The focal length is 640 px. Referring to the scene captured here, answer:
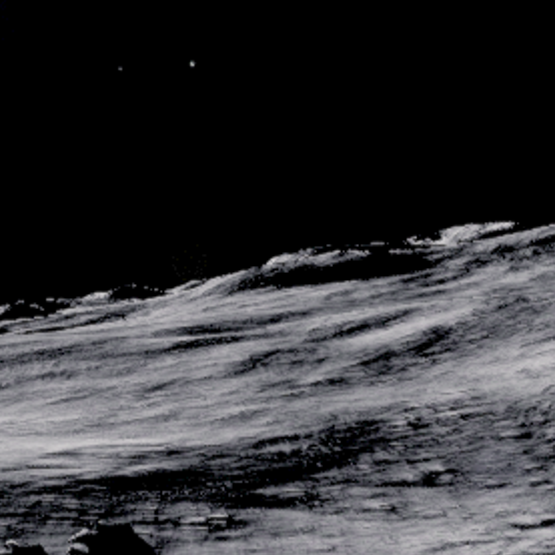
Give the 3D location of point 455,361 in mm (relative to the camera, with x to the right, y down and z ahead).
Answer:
(15912, 7824, 55290)

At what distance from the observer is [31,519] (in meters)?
20.1

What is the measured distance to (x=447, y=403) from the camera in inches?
1565

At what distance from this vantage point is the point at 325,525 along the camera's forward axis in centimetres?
2104

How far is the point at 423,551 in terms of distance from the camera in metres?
18.6

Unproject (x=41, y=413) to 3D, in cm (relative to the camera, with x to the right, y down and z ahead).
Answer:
(-1769, 1070, 4884)

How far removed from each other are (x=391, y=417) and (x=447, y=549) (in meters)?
18.8

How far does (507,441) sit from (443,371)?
20.9 metres

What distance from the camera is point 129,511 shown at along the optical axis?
21.6 m

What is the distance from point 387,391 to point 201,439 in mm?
16333

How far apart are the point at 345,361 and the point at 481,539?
42406 mm

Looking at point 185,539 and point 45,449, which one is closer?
point 185,539

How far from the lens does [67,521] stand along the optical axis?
20189 millimetres

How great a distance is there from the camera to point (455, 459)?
28.6 metres

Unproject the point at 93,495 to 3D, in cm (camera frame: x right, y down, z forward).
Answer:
(-674, 822, 2333)

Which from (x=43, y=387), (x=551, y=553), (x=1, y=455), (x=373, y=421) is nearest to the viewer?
(x=551, y=553)

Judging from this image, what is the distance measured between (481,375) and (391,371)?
8976 millimetres

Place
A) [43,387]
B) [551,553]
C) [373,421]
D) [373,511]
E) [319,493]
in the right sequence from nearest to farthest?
1. [551,553]
2. [373,511]
3. [319,493]
4. [373,421]
5. [43,387]

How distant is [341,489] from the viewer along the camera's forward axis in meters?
25.2

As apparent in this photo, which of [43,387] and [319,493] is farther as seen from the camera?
[43,387]

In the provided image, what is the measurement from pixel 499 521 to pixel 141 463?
52.4ft

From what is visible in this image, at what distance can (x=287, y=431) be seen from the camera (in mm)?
35549

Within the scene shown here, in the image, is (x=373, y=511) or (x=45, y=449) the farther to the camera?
(x=45, y=449)
